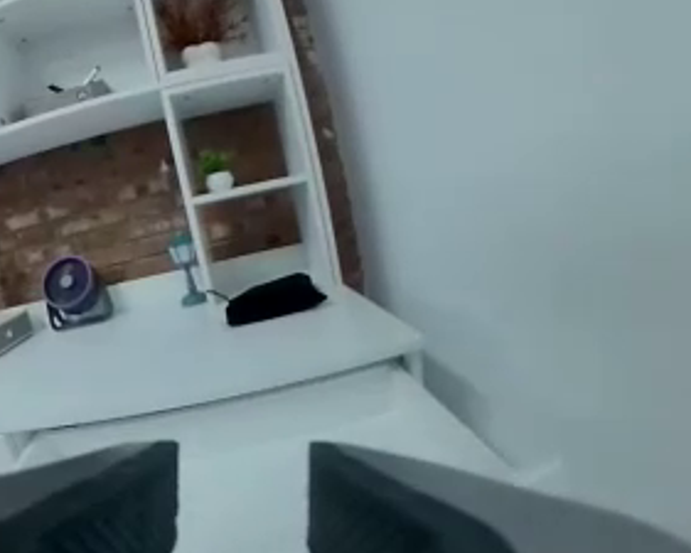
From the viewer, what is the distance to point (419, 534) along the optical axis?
70 millimetres

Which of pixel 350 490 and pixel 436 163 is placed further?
pixel 436 163

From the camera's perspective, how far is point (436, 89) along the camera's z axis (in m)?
0.638

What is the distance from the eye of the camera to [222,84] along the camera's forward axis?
0.711 m

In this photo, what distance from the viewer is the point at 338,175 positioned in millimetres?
1148

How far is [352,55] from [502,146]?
527 mm

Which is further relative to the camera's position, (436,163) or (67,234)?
(67,234)

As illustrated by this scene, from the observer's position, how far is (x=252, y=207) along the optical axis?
106.8 cm

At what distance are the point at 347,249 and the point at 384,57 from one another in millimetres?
599

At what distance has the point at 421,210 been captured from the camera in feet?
2.632

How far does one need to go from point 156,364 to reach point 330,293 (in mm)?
382

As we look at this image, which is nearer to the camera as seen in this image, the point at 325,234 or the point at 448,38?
the point at 448,38

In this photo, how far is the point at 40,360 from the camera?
23.43 inches

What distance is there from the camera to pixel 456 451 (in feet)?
1.271

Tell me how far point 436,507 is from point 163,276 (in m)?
1.001

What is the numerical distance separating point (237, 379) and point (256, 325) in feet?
0.654

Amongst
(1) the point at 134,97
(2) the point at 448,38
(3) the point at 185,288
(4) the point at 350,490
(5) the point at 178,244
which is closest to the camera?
(4) the point at 350,490

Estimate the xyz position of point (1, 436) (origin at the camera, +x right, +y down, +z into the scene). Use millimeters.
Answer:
(-459, 239, 353)

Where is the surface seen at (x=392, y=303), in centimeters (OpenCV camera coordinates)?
(13.1, 7.6, 106.4)

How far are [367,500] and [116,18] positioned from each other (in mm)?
1179

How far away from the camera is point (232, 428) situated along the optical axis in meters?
0.505

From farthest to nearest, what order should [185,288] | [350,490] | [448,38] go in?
[185,288]
[448,38]
[350,490]

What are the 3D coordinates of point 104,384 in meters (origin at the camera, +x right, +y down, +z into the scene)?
(-0.362, 0.176, 0.483)
